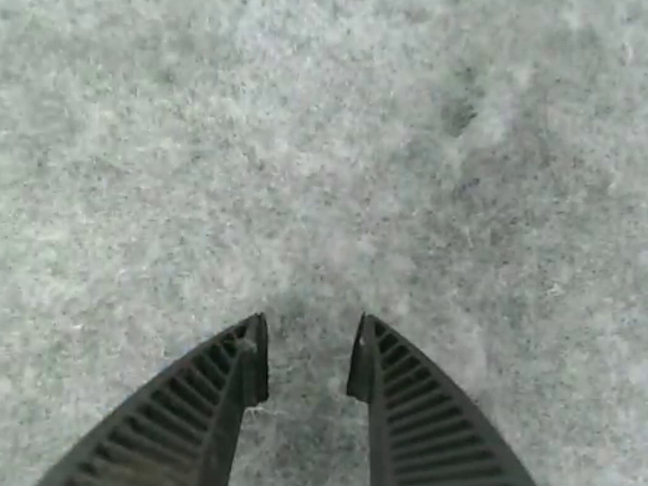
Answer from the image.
- How long would a straight line from pixel (378, 68) to pixel (406, 274) be, in centimetres? Number only.
= 5.3
- How far off is pixel (449, 1) from whoever took this picture, in centimetres? Number only.
= 15.0
- Straight-line distance, pixel (41, 128) to pixel (328, 357), in centimetres? Number only.
= 8.7
- What is the true 3D distance from pixel (50, 21) to pixel (202, 313), in centimetres? Number only.
= 7.8
- What is the distance between the camera and pixel (378, 68), in centimetres? Number only.
= 14.5
- Where along the depth axis is pixel (406, 274), counting from the camera, in centimetres? Number only.
= 14.0
- How far back from the lens is pixel (41, 128), in centimetres? Number only.
= 13.1
- Does pixel (50, 21) sit beyond the 6.2cm mark from the camera? Reply YES or NO.
= YES
